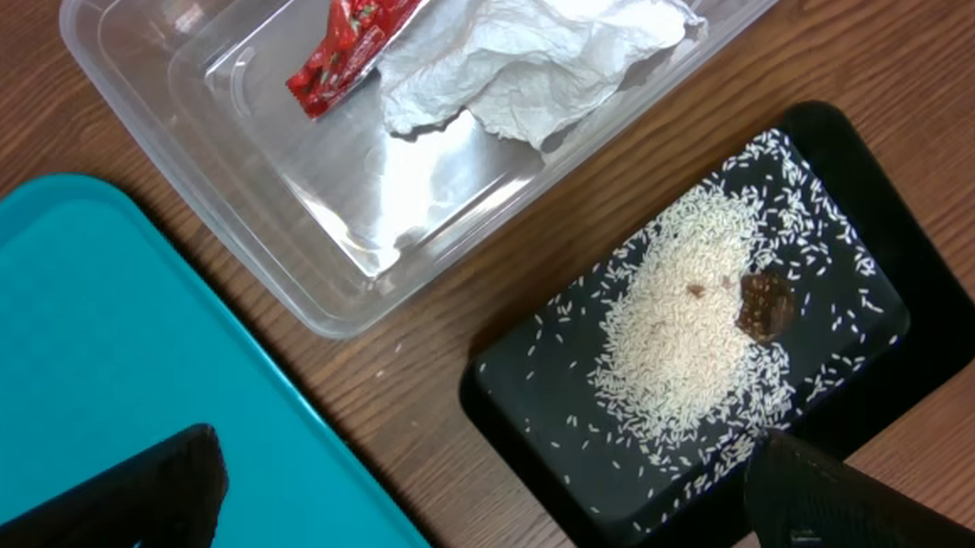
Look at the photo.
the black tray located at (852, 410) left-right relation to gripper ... right
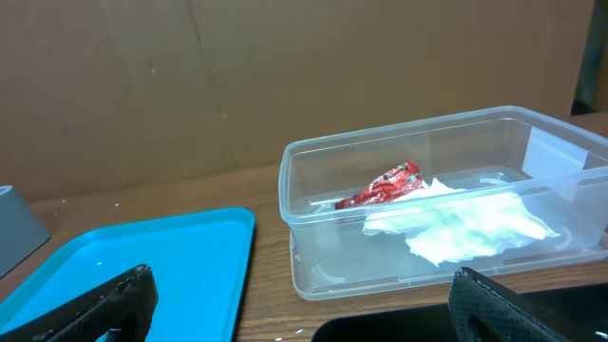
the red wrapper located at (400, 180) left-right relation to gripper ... right
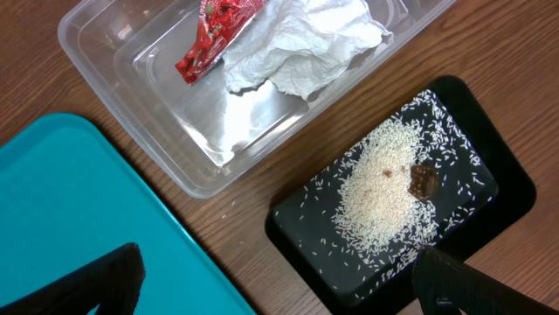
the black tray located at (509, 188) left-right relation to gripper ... right
